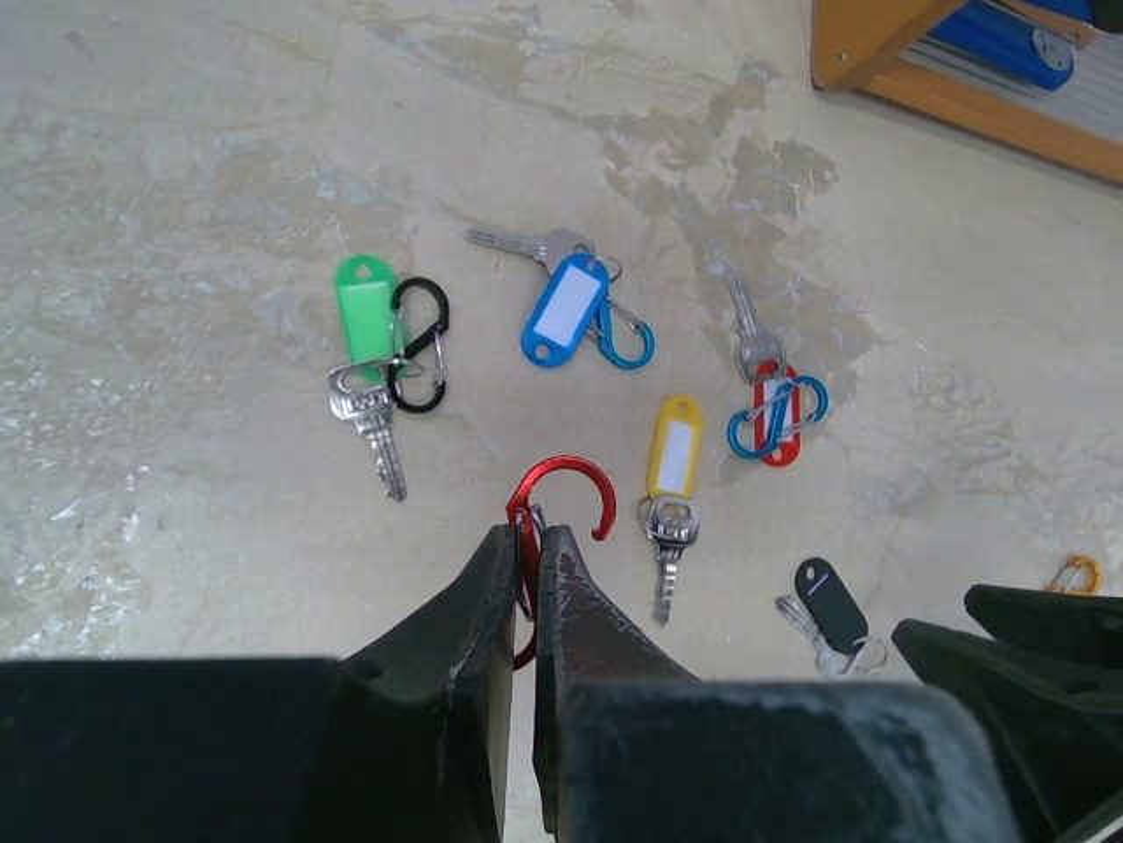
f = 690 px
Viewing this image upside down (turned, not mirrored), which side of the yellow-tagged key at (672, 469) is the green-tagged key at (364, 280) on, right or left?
Right
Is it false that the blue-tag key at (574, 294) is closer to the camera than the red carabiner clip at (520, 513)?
Yes
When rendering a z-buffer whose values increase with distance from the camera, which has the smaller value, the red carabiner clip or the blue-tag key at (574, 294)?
The red carabiner clip
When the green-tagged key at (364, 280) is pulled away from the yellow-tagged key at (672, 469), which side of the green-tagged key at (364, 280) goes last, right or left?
Right
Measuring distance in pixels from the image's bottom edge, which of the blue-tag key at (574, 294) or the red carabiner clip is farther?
The blue-tag key
